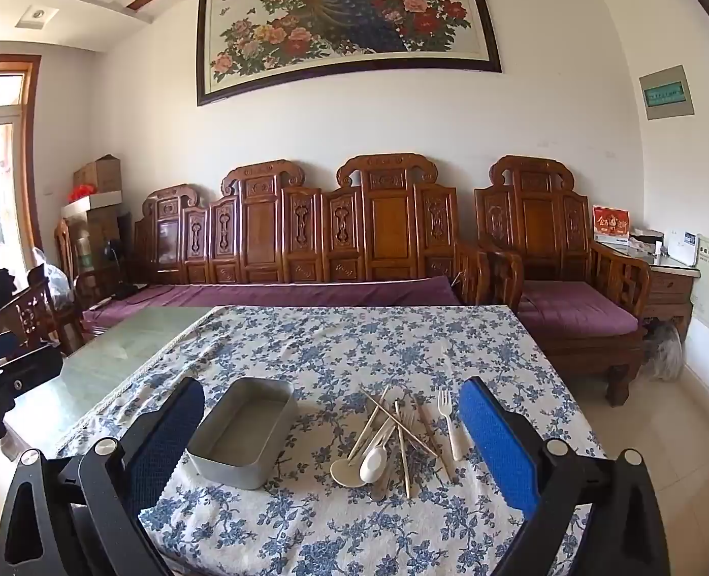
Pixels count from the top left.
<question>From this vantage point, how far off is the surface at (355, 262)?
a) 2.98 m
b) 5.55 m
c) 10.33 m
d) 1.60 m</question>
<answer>d) 1.60 m</answer>
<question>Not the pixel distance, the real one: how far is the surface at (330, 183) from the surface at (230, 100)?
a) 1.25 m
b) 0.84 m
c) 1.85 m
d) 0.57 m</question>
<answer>b) 0.84 m</answer>
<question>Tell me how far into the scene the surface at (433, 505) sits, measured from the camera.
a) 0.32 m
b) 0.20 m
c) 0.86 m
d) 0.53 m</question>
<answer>a) 0.32 m</answer>
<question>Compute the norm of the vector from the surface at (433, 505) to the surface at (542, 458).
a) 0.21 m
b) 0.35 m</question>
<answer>b) 0.35 m</answer>
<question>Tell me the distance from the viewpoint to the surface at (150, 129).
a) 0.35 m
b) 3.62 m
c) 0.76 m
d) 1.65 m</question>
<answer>d) 1.65 m</answer>
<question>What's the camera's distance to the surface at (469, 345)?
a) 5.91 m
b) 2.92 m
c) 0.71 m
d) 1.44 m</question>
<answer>c) 0.71 m</answer>
